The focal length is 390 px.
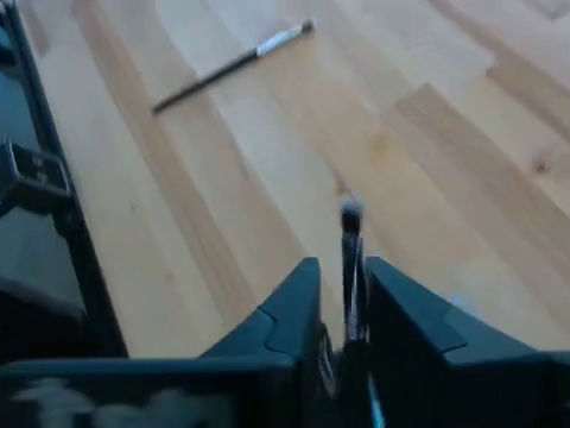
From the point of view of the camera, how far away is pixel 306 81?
11.65 inches

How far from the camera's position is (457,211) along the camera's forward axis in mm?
225

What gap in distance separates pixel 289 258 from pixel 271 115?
11.3 cm

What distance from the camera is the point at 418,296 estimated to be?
3.06 inches

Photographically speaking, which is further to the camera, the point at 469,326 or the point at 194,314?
the point at 194,314

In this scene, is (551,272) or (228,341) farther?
(551,272)

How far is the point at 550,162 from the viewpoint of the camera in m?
0.215

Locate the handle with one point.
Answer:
[348,297]

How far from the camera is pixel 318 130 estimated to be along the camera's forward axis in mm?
278

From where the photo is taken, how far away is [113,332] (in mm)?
280

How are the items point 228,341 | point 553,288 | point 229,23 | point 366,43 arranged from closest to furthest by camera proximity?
point 228,341 < point 553,288 < point 366,43 < point 229,23

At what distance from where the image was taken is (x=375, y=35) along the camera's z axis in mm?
288

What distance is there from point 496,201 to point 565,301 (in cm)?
6.4

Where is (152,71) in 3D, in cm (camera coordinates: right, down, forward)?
(-12.1, -13.0, 36.1)

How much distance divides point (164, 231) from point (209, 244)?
41 mm

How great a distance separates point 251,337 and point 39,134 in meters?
0.403

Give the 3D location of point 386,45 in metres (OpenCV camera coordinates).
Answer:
(0.076, -0.125, 0.281)

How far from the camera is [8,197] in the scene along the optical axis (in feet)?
0.977
